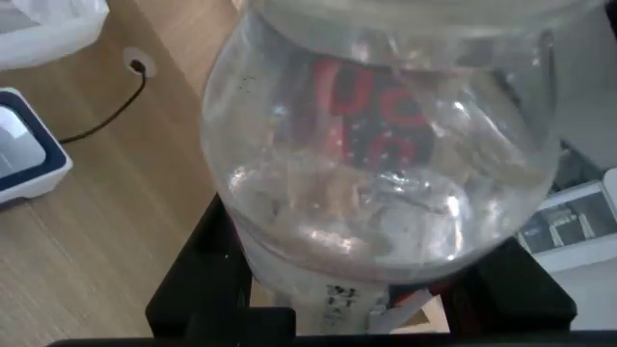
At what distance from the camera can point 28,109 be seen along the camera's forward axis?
30.7 centimetres

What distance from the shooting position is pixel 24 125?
12.22 inches

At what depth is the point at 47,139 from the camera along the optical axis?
0.32m

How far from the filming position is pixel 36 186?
1.081ft

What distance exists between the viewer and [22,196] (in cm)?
32.8

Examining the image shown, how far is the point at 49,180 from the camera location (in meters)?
0.34

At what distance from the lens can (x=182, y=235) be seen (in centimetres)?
48.2

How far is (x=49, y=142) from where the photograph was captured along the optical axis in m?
0.33

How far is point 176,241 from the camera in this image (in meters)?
0.47
